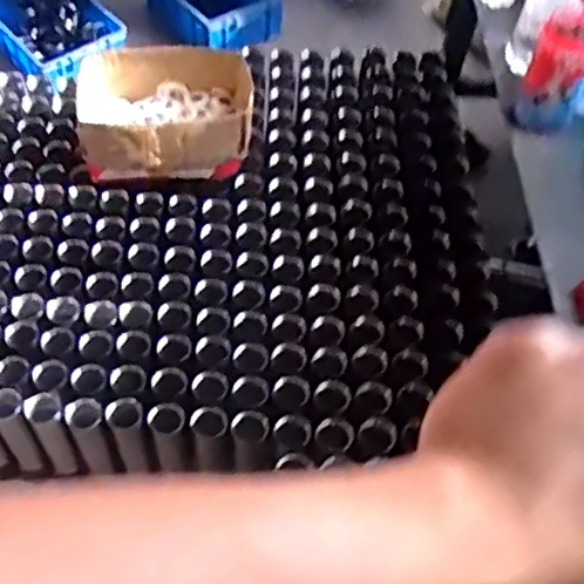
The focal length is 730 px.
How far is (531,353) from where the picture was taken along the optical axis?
271 millimetres

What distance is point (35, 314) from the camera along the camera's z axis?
4.797 feet

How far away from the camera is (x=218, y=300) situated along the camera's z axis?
59.91 inches

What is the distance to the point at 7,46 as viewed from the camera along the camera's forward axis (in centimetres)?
245.7

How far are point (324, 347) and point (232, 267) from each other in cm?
27.5

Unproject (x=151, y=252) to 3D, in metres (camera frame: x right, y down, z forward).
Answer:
(-0.305, -0.084, 1.572)

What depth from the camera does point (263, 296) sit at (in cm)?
152.6

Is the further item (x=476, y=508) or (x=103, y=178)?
(x=103, y=178)

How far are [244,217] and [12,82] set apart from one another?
0.75 metres

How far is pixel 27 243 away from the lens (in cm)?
157.8

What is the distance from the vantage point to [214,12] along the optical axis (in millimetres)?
2421

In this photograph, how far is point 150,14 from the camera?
2.60 metres

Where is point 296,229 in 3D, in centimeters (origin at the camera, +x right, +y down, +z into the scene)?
(0.5, -13.5, 164.6)

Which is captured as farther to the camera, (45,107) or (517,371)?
(45,107)

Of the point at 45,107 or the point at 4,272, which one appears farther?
the point at 45,107

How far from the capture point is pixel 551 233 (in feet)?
4.48

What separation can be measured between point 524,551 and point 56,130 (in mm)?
1811

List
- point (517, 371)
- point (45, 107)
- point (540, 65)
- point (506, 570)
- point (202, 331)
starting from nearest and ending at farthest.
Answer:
point (506, 570), point (517, 371), point (540, 65), point (202, 331), point (45, 107)

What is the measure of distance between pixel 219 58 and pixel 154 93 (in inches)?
6.87

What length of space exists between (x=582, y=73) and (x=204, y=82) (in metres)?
0.85

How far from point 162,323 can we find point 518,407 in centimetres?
124.4

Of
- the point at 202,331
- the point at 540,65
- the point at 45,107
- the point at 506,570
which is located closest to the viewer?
the point at 506,570

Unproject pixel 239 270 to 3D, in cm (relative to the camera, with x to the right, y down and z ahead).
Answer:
(-11.5, -4.5, 157.6)
